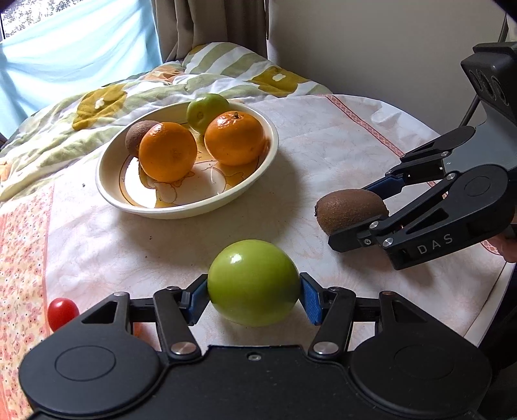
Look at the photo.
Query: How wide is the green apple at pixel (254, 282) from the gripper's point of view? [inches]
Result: 2 inches
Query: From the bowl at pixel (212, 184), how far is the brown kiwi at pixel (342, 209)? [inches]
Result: 5 inches
